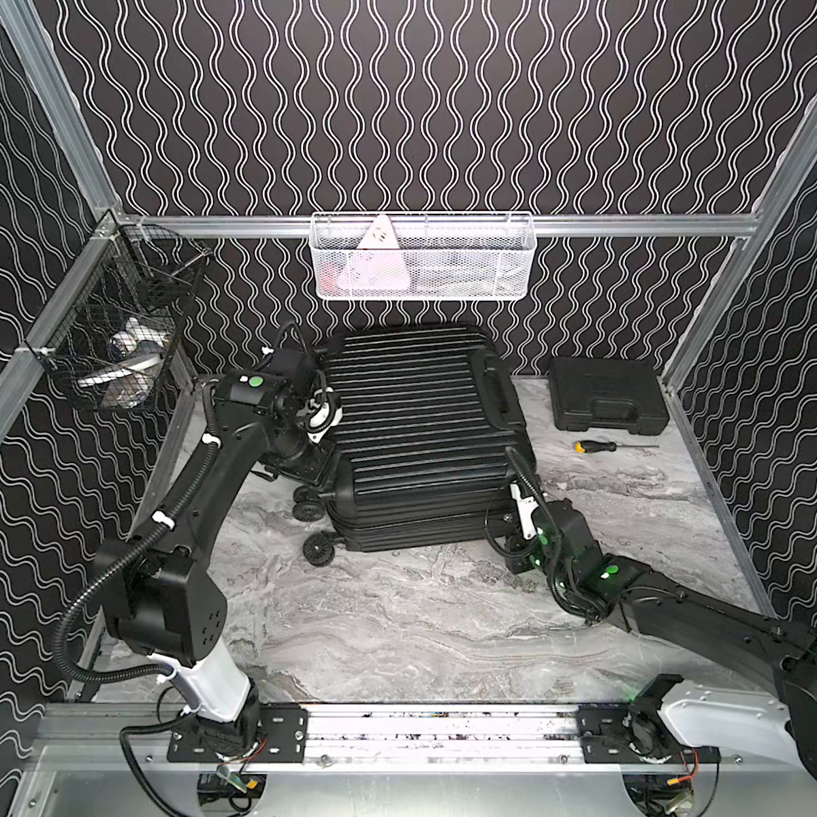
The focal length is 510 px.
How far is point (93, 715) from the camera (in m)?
0.788
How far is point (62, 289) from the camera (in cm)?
80.6
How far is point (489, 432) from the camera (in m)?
0.864
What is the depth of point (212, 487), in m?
0.494
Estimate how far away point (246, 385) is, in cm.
57.4
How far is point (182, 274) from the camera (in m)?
0.937
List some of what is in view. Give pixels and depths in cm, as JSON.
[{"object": "yellow black handled screwdriver", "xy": [581, 445], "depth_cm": 107.9}, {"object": "black wire mesh basket", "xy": [112, 342], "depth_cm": 85.6}, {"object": "black plastic tool case", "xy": [617, 394], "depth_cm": 112.6}]
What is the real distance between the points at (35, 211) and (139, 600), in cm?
63.6
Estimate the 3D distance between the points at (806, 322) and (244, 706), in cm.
104.7
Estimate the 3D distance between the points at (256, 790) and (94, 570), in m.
0.486
